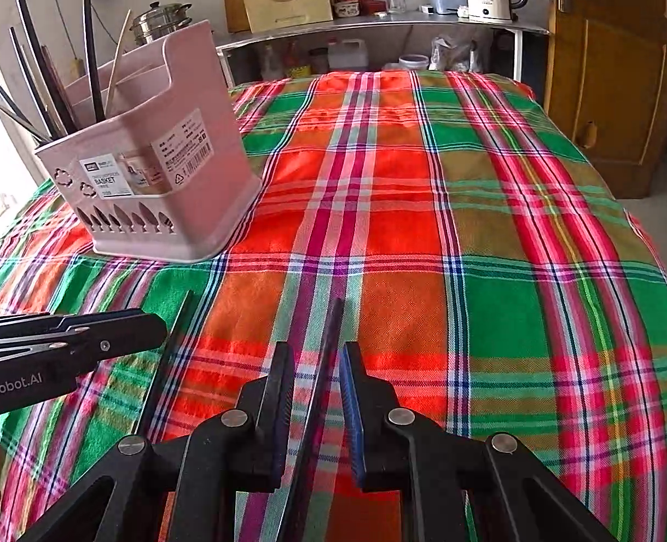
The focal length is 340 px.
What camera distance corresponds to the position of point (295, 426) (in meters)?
0.131

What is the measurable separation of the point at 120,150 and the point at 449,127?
276 millimetres

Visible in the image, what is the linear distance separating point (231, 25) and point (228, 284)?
1.505 meters

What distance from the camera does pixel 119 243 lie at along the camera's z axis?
22.6cm

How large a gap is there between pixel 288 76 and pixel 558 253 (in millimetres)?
1402

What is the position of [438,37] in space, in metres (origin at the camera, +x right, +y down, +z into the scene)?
(0.408, -0.869, 0.993)

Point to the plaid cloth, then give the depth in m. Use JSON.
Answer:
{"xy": [481, 230], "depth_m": 0.188}

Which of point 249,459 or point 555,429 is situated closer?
point 249,459

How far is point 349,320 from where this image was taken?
16.2 centimetres

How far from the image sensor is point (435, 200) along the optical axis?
0.213m

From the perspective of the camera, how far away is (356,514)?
4.07 inches

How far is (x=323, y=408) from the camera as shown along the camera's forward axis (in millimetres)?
135

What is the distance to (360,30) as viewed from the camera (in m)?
1.126

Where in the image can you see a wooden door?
[612,39]

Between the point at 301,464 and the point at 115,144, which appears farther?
the point at 115,144

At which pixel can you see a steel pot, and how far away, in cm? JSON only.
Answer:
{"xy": [161, 19], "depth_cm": 92.0}

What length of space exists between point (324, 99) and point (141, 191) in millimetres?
279

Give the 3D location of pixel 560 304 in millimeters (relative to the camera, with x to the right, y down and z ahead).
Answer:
(118, 18, 146)

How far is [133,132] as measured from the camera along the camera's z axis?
0.141 meters

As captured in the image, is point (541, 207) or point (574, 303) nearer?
point (574, 303)
